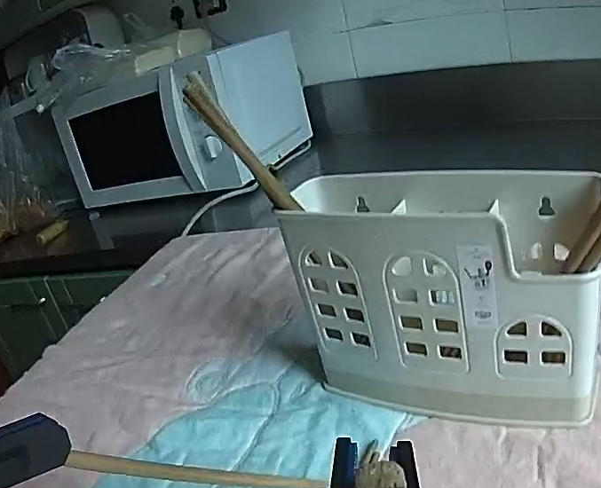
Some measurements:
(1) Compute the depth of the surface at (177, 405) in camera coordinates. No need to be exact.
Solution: Around 42 centimeters.
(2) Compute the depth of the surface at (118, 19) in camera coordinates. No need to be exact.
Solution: Around 123 centimeters.
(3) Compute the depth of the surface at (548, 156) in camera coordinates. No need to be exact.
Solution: Around 79 centimeters.
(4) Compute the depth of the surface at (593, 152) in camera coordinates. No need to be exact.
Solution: Around 78 centimeters.
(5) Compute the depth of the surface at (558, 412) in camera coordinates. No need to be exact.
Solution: Around 29 centimeters.
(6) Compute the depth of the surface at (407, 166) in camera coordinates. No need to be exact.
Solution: Around 87 centimeters.
